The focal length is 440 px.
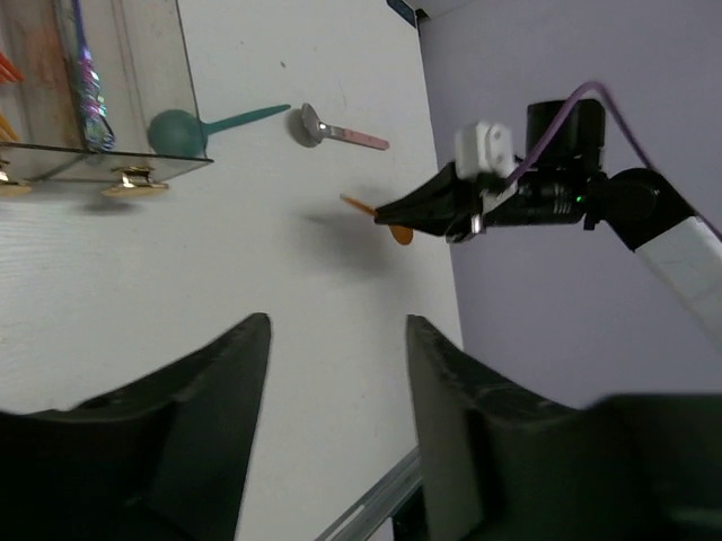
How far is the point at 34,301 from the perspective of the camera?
25.6 cm

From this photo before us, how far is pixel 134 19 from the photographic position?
317 millimetres

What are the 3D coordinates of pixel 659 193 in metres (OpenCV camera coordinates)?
(0.266, -0.071, 0.381)

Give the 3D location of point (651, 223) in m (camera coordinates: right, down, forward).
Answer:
(0.265, -0.045, 0.388)

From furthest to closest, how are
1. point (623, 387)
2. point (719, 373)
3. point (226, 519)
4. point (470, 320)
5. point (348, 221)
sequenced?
point (470, 320)
point (623, 387)
point (719, 373)
point (348, 221)
point (226, 519)

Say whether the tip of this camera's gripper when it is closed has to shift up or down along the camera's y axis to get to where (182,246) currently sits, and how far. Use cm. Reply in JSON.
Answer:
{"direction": "up", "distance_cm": 3.9}

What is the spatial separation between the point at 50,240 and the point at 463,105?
2.423 ft

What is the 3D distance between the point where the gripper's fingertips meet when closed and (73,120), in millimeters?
190

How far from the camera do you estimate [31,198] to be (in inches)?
10.22

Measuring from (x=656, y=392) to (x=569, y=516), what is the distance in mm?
807

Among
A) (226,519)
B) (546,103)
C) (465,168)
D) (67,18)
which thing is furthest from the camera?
(546,103)

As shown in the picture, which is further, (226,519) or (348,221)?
(348,221)

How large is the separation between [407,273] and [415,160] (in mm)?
194

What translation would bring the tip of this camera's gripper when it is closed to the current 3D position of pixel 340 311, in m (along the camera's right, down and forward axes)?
(-0.009, 0.025, 0.351)

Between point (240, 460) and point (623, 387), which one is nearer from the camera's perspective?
point (240, 460)

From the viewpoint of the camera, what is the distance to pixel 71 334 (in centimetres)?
27.1

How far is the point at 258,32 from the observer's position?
43.8 centimetres

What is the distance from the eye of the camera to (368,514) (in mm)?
503

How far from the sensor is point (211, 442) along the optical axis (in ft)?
0.290

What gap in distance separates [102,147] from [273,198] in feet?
0.547

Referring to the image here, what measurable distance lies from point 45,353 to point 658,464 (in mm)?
306

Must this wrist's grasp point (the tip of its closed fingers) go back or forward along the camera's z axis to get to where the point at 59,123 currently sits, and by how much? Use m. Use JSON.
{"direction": "forward", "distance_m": 0.092}

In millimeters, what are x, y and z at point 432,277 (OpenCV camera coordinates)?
(129, 5, 714)

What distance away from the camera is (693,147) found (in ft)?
2.119

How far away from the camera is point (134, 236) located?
311 mm

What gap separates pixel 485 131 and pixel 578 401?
0.611m

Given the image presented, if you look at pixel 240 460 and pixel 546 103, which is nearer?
pixel 240 460
